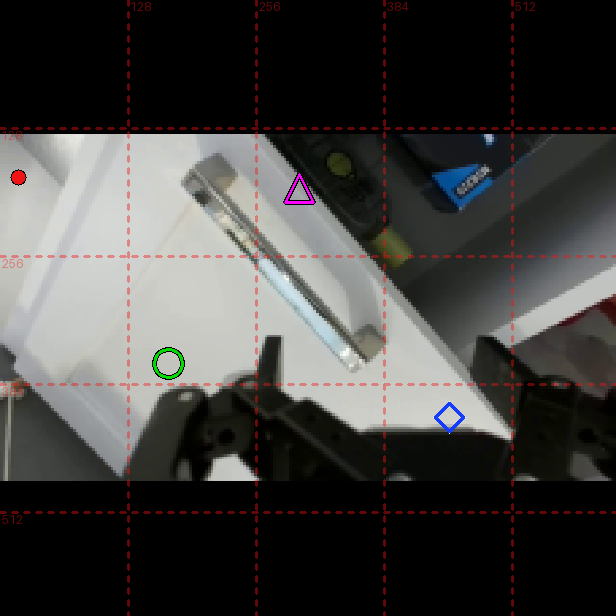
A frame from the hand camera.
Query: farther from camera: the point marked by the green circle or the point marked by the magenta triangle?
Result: The point marked by the green circle is further.
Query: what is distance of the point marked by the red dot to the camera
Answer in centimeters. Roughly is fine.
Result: Depth: 59 centimeters.
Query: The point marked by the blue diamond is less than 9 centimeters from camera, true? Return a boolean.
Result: false
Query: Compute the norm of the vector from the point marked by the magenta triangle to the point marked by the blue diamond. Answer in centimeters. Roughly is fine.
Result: Around 17 centimeters.
